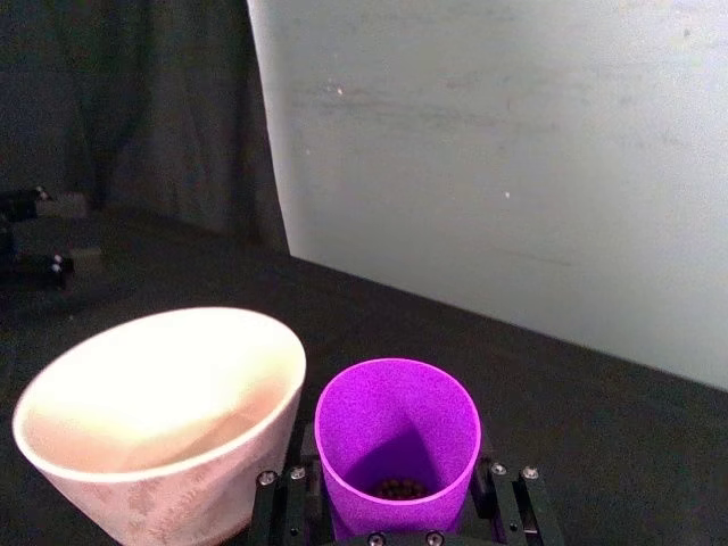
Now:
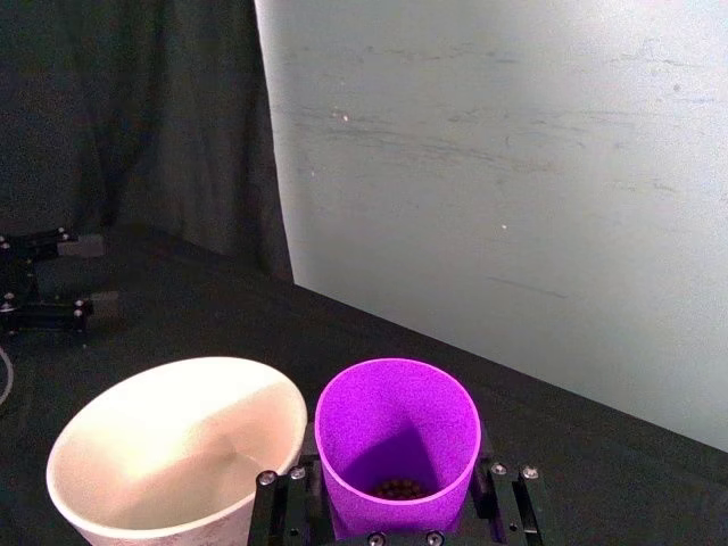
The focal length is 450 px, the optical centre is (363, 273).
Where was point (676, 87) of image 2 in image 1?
[685, 32]
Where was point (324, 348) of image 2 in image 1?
[324, 313]
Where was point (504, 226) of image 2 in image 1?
[507, 194]
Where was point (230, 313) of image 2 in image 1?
[224, 284]
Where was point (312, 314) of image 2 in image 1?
[310, 282]
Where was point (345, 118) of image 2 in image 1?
[339, 92]
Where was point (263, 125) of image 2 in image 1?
[255, 101]
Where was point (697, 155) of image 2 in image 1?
[709, 104]
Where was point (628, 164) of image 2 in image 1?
[635, 119]
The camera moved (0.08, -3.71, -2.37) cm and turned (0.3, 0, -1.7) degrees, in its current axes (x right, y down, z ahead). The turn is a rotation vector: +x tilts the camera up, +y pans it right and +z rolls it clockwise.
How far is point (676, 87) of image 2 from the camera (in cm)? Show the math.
In image 1: (685, 32)
Lens distortion: small
Corrected for the turn = (685, 32) rotated by (-0.3, 0, 1.7) degrees = (691, 45)
Parallax in y = 45 - 87 = -42 px
Pixels from centre = 45 - 273 = -228 px
Depth = (focal length * move down - pixels from centre * move ahead) / parallax = (450 * (-3.71) - (-228) * (-2.37)) / (-42) = (-1669.5 - 540.36) / (-42) = -2209.86 / (-42) = 52.6 cm
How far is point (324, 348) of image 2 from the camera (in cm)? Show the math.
In image 1: (324, 313)
Lens distortion: small
Corrected for the turn = (324, 313) rotated by (-0.3, 0, 1.7) degrees = (323, 314)
Parallax in y = 314 - 348 = -34 px
Pixels from centre = 314 - 273 = 41 px
Depth = (focal length * move down - pixels from centre * move ahead) / parallax = (450 * (-3.71) - 41 * (-2.37)) / (-34) = (-1669.5 - (-97.17)) / (-34) = -1572.33 / (-34) = 46.2 cm
